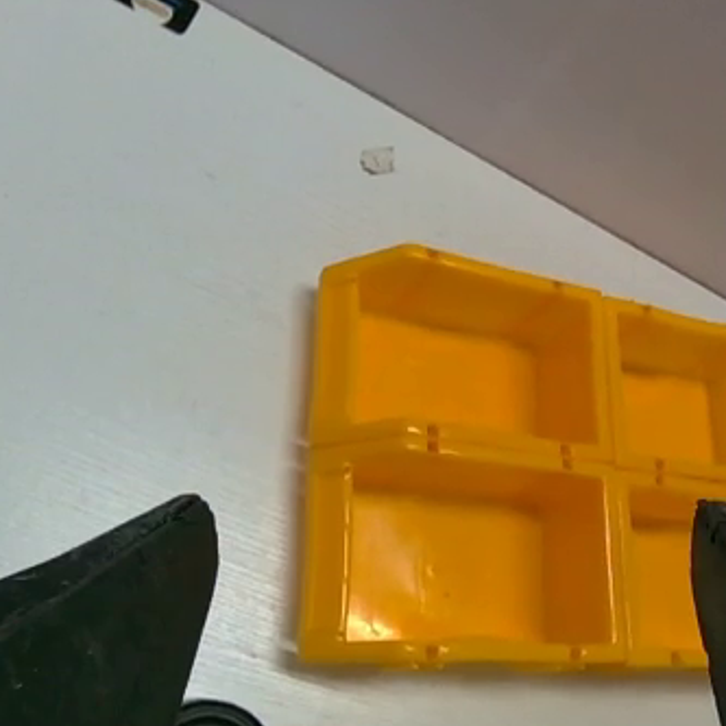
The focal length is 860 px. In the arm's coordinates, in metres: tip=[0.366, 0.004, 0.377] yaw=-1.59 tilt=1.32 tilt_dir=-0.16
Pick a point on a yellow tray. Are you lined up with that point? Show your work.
Yellow tray: pixel (543, 535)
Going straight down, the gripper lands at: (139, 689)
Offset right in the image ≈ 0.240 m
Offset up in the image ≈ 0.110 m
Image right, in the arm's axes = (cos(yaw), sin(yaw)) = (cos(-1.59), sin(-1.59)) = (-0.019, -1.000)
Image up, in the arm's axes = (-sin(yaw), cos(yaw)) = (1.000, -0.019)
Move = offset right × image right + offset up × image up = 0.240 × (-0.019, -1.000) + 0.110 × (1.000, -0.019) = (0.105, -0.242) m
Target = tip + move = (0.366, 0.004) + (0.105, -0.242) = (0.471, -0.238) m
Distance to move = √(0.105² + (-0.242)²) = 0.264 m
Lined up (within 0.02 m)? 0.264 ≥ 0.02, so no
